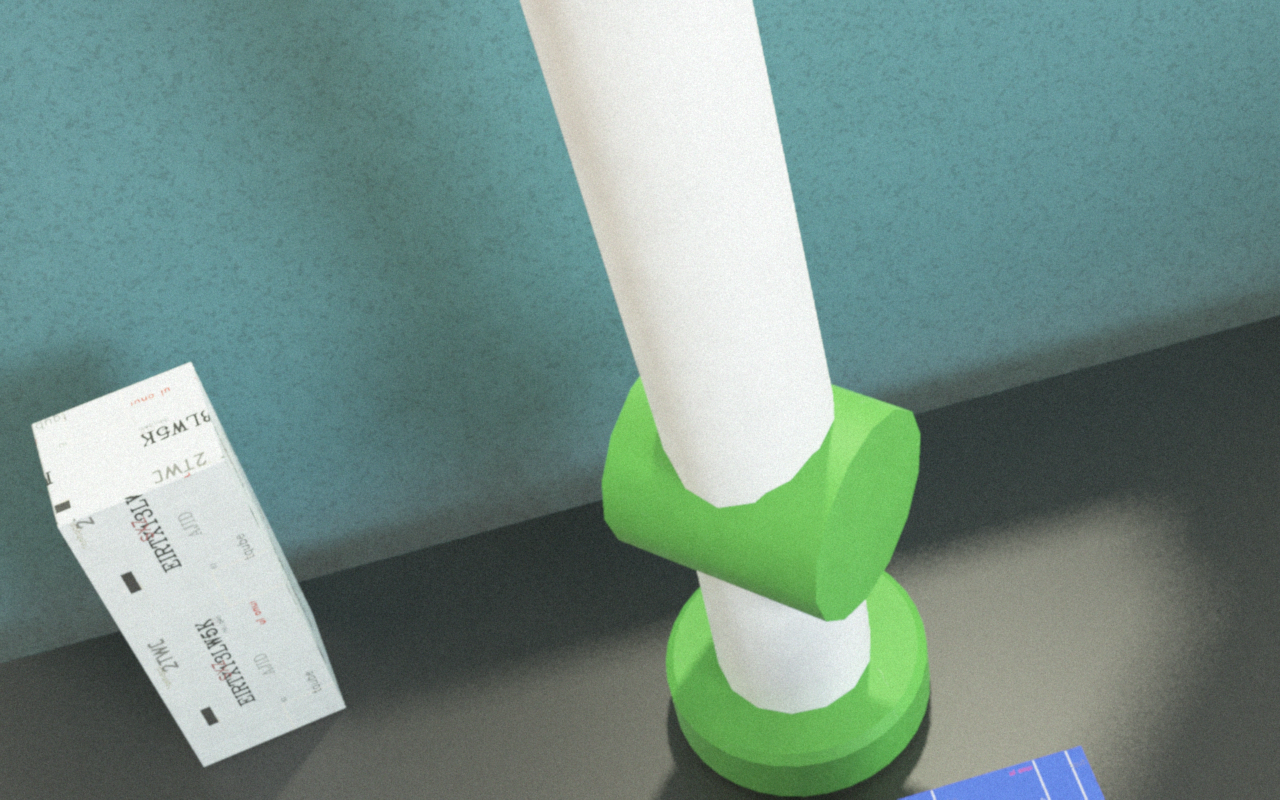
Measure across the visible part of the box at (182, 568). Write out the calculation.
True size ≈ 8.1 cm
Opposite edges: (106, 606), (269, 527)
Size in pixels = √((269 - 106)² + (606 - 527)²) = 181 px
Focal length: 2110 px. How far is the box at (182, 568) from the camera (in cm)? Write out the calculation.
Distance from the camera = focal length · true size / size in pixels = 2110 · 8.1 / 181 = 94.4 cm
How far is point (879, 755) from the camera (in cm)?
97.2
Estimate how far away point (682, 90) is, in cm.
67.0
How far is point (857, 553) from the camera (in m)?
0.877
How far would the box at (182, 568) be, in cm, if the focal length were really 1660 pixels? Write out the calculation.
Distance from the camera = focal length · true size / size in pixels = 1660 · 8.1 / 181 = 74.3 cm
